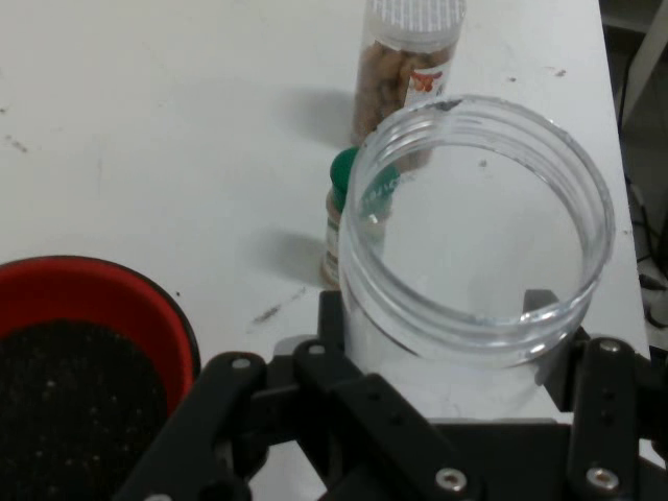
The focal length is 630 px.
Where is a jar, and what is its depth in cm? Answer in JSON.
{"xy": [411, 36], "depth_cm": 39.0}
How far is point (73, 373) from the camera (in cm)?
34.4
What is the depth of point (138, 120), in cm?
48.8
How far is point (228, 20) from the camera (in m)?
0.57
